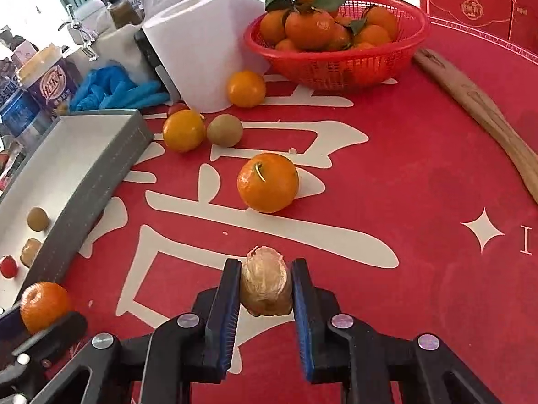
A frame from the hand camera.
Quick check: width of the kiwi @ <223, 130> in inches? 1.1
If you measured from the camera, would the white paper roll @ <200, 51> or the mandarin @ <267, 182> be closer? mandarin
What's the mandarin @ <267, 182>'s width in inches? 1.4
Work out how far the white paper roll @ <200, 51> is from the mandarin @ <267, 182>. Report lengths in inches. 5.5
